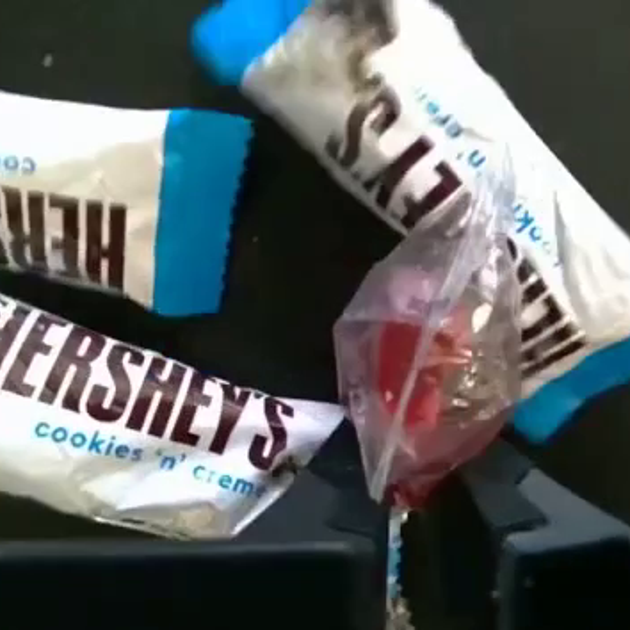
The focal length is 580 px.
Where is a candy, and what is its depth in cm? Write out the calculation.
Pixel: (13, 406)
Opposite edges: (48, 503), (82, 329)
Size in pixels = √((82 - 48)² + (503 - 329)²) = 177 px
Physical size ≈ 2.8 cm
Depth = focal length × physical size / size in pixels = 580 × 2.8 / 177 = 9.2 cm
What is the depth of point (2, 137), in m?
0.087
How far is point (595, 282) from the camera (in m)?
0.084
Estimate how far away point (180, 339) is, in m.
0.107
